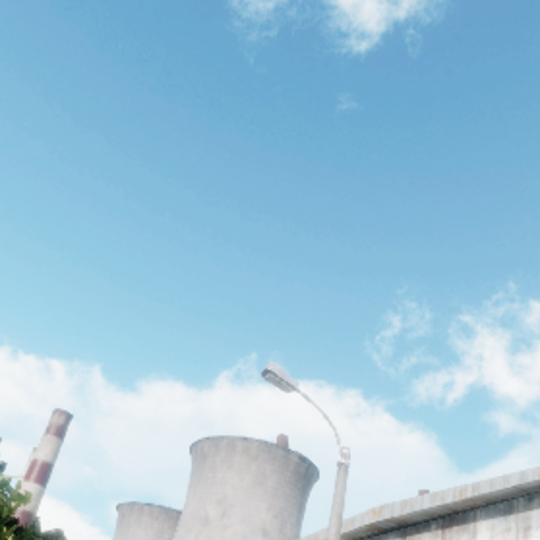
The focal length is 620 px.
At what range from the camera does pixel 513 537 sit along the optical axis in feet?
53.4

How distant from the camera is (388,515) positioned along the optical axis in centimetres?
2107

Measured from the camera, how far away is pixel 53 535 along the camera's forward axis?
101 feet

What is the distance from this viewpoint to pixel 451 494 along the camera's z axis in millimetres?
18509

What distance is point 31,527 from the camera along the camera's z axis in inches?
1145

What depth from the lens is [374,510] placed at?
2201 cm

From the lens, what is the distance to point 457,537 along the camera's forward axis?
18290mm
